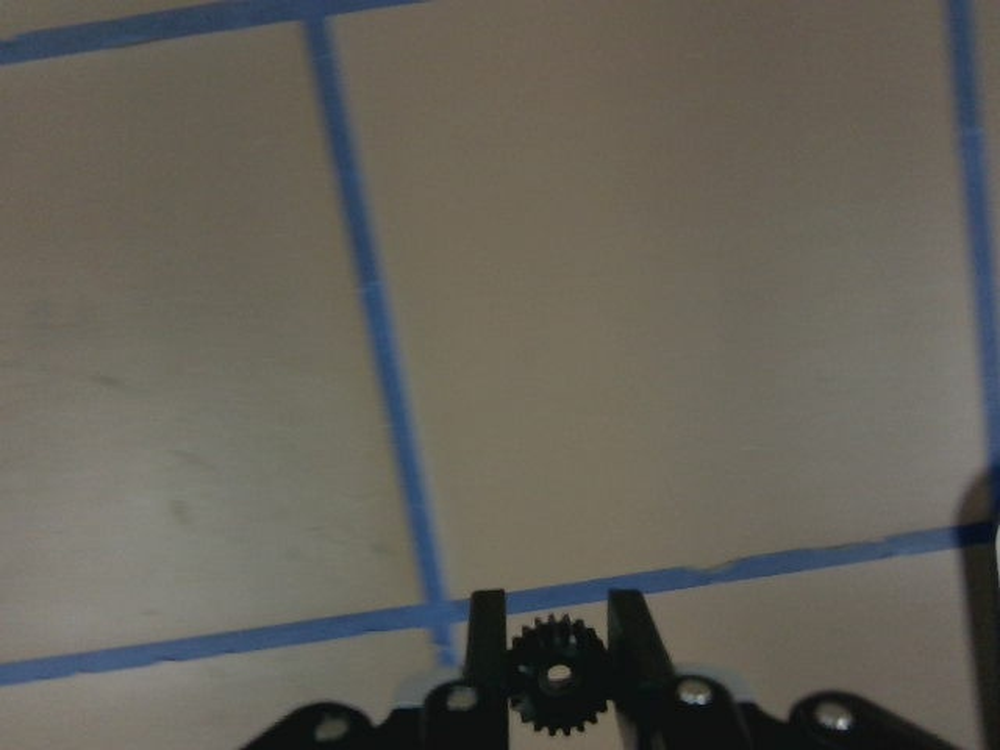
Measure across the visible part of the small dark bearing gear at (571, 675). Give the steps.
Physical size ≈ 1.7 cm
Edge pixels: (510, 675), (608, 675)
Size in pixels = 608 − 510 = 98 px
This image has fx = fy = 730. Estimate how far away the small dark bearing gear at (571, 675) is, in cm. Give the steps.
Depth = focal length × physical size ÷ size in pixels = 730 × 1.7 ÷ 98 = 12.7 cm
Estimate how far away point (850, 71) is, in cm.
27.4
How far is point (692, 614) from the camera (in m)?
0.306
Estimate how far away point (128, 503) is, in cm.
29.3
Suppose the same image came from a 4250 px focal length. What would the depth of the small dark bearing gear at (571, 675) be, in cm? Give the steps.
Depth = focal length × physical size ÷ size in pixels = 4250 × 1.7 ÷ 98 = 73.7 cm
